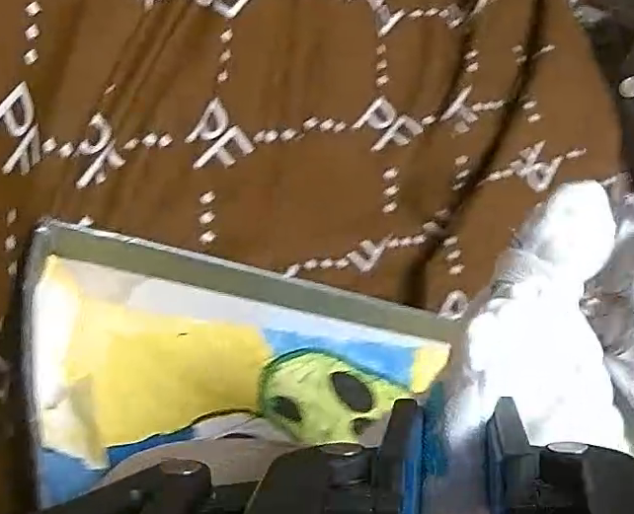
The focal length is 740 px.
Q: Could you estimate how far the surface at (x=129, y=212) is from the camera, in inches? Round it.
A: 12
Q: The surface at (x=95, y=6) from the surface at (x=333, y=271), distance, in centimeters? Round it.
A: 18
